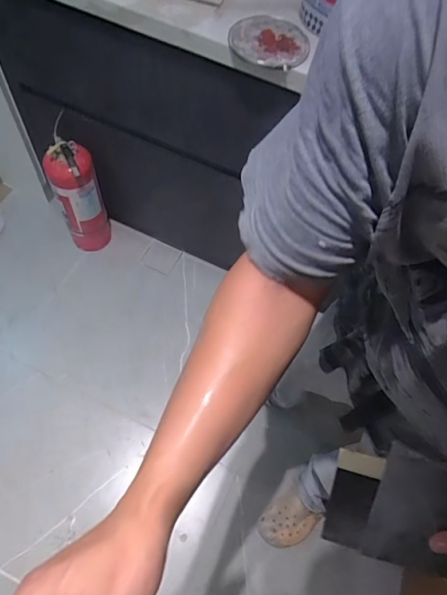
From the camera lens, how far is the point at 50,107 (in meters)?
1.324

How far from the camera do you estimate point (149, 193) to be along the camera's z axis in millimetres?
1568

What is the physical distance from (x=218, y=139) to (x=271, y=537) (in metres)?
1.046

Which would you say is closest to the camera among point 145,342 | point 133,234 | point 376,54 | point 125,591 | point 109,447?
point 376,54

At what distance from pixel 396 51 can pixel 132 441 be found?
1.267m

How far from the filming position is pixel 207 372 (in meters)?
0.362

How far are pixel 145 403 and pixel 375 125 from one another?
3.984ft

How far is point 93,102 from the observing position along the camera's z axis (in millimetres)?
1163

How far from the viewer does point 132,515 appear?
0.307 m

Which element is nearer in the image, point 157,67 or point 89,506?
point 157,67

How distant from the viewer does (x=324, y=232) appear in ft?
1.063

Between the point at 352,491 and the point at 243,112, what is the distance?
752 millimetres

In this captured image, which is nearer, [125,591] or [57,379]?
[125,591]

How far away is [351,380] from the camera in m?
0.670

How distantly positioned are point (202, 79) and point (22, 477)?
3.799 feet

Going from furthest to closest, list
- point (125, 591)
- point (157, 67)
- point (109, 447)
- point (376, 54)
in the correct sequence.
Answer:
point (109, 447) → point (157, 67) → point (125, 591) → point (376, 54)

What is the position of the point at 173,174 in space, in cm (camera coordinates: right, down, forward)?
(-17.7, -43.8, 154.6)

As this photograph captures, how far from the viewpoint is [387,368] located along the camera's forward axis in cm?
46.5

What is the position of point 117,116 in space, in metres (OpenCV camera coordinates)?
(-0.287, -0.489, 1.174)

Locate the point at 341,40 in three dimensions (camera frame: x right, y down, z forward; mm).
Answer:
(68, -148, 250)

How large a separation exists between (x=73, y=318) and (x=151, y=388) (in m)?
0.392

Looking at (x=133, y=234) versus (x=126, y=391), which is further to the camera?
(x=133, y=234)

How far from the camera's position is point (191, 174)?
1.557m
